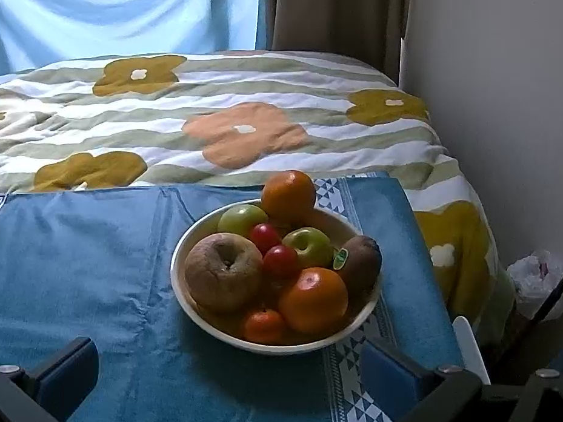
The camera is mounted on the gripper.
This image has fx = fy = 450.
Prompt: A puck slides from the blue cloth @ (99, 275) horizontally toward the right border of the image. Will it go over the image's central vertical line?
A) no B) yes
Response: B

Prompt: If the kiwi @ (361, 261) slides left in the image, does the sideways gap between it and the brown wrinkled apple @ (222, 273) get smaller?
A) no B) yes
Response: B

